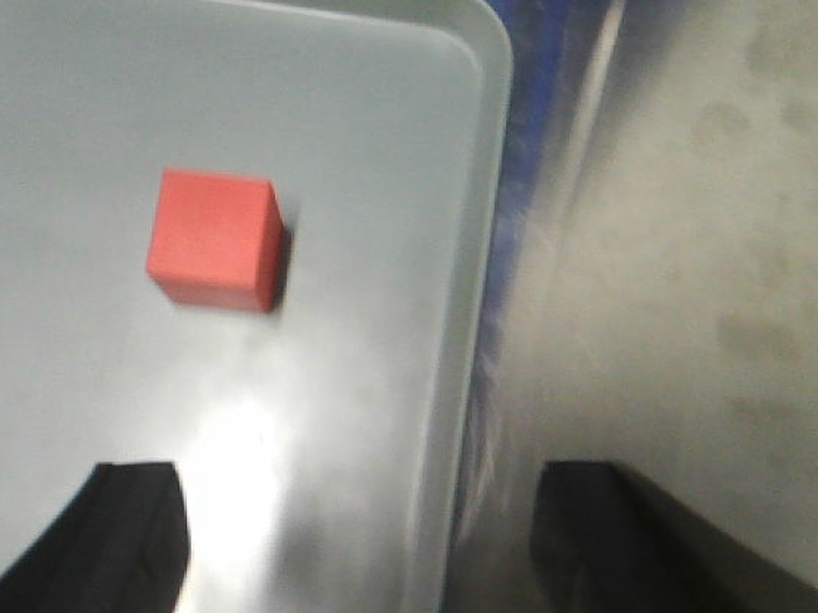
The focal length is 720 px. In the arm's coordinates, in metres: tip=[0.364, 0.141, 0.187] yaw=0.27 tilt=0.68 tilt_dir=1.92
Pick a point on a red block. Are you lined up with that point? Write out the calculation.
Red block: at (218, 222)
Going straight down, the gripper lands at: (363, 523)
Gap right in the picture ≈ -0.044 m
Gap up in the picture ≈ 0.087 m
Picture right, in the arm's axes = (cos(yaw), sin(yaw)) = (cos(0.27), sin(0.27)) = (0.964, 0.267)
Picture up, in the arm's axes = (-sin(yaw), cos(yaw)) = (-0.267, 0.964)
Move = gap right × picture right + gap up × picture up = -0.044 × (0.964, 0.267) + 0.087 × (-0.267, 0.964) = (-0.066, 0.072) m
Target = tip + move = (0.364, 0.141) + (-0.066, 0.072) = (0.298, 0.213) m
Length of the move = √((-0.066)² + 0.072²) = 0.098 m
Lined up (within 0.02 m)? 0.098 ≥ 0.02, so no
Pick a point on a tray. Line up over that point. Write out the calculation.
Tray: at (34, 112)
Going straight down, the gripper lands at: (363, 523)
Gap right in the picture ≈ -0.124 m
Gap up in the picture ≈ 0.147 m
Picture right, in the arm's axes = (cos(yaw), sin(yaw)) = (cos(0.27), sin(0.27)) = (0.964, 0.267)
Picture up, in the arm's axes = (-sin(yaw), cos(yaw)) = (-0.267, 0.964)
Move = gap right × picture right + gap up × picture up = -0.124 × (0.964, 0.267) + 0.147 × (-0.267, 0.964) = (-0.159, 0.109) m
Target = tip + move = (0.364, 0.141) + (-0.159, 0.109) = (0.205, 0.250) m
Length of the move = √((-0.159)² + 0.109²) = 0.193 m
Lined up already (within 0.02 m)? 0.193 ≥ 0.02, so no
